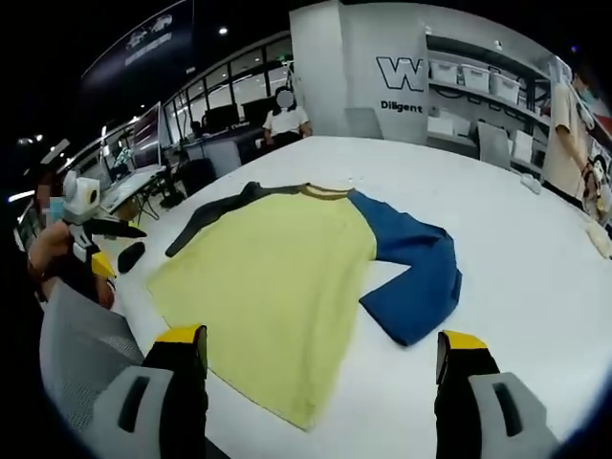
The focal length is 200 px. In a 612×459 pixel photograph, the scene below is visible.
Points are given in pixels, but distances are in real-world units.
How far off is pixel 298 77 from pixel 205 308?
2780 millimetres

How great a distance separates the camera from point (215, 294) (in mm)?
260

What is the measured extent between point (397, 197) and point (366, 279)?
257 mm

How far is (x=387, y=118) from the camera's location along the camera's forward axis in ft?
7.008

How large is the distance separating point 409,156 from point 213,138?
7.887ft

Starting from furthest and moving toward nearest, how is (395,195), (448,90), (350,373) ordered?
(448,90)
(395,195)
(350,373)

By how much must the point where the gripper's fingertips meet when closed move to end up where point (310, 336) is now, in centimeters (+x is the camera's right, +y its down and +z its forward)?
(-1.9, 5.2, 7.8)

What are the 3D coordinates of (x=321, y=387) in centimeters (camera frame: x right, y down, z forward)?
(0.4, 14.2, 15.5)

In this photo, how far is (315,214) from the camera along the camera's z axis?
392 mm

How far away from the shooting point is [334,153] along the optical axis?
2.495 feet

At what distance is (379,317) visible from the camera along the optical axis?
0.701 ft

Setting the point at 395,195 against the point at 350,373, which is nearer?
the point at 350,373

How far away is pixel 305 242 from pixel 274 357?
0.191 meters

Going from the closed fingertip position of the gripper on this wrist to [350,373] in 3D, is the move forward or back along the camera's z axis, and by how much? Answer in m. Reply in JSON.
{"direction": "forward", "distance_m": 0.042}

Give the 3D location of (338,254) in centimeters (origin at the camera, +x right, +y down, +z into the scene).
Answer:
(3.3, 2.3, 30.2)

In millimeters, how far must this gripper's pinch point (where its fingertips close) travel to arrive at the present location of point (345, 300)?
113

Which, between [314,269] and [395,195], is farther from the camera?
[395,195]

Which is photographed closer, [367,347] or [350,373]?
[350,373]

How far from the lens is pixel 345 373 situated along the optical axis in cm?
16.9

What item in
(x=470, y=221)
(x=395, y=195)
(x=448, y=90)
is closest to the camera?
(x=470, y=221)

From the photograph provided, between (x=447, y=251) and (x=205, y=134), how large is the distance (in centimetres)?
300.4

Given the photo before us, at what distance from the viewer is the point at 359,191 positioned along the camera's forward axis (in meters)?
0.456

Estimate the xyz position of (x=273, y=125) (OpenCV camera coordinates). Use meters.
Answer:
(-0.497, -1.277, 1.972)

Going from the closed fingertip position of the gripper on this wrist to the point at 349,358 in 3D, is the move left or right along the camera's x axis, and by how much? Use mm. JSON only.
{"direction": "right", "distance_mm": 22}

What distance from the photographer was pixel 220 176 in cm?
222.4

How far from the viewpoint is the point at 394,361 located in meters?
0.172

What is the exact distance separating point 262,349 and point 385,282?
177 mm
